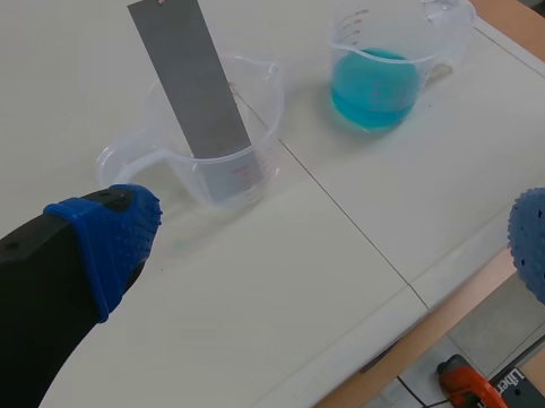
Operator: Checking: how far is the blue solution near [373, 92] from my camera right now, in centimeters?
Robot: That's 35.1 cm.
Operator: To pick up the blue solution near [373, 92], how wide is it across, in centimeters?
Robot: Around 7.2 cm across.
